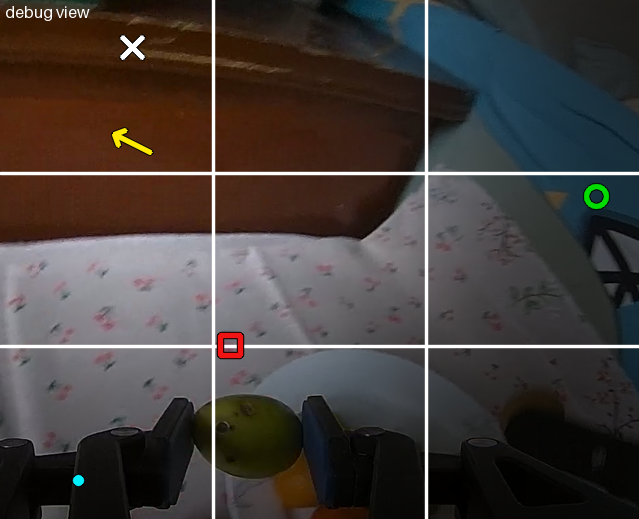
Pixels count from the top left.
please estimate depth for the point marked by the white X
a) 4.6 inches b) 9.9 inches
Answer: b) 9.9 inches
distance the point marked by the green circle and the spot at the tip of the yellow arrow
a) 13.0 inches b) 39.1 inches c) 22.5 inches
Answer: a) 13.0 inches
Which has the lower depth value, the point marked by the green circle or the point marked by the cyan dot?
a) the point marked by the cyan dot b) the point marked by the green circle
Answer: a) the point marked by the cyan dot
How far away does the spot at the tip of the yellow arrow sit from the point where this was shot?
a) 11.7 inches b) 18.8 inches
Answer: a) 11.7 inches
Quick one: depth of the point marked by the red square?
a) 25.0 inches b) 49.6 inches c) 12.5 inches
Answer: c) 12.5 inches
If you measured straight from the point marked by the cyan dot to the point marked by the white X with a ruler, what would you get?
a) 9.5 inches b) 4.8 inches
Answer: a) 9.5 inches
